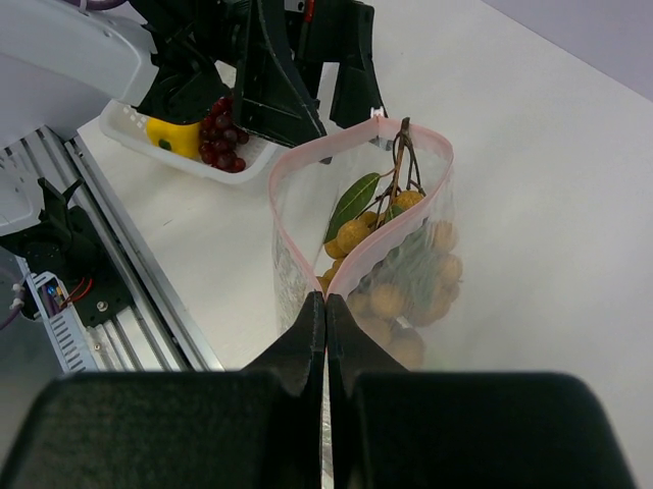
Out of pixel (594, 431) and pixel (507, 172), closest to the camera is pixel (594, 431).
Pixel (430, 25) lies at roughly 68.5 cm from the camera.
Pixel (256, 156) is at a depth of 60.8 cm.
